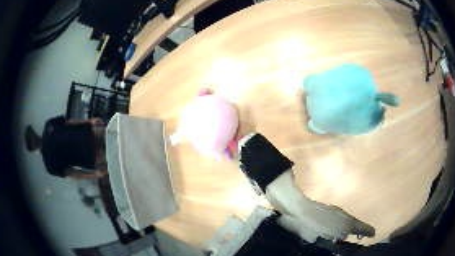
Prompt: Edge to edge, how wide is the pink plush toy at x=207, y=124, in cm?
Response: Approximately 10.8 cm.

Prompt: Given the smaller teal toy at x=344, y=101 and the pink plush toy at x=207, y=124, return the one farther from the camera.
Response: It would be the pink plush toy.

